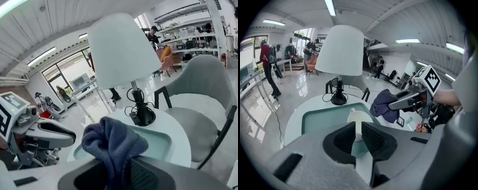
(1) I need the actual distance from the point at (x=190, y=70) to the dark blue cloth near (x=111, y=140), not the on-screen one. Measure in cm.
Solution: ~71.1 centimeters
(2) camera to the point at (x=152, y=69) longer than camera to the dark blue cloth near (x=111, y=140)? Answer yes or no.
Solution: yes
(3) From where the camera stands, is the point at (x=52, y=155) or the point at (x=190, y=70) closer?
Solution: the point at (x=190, y=70)
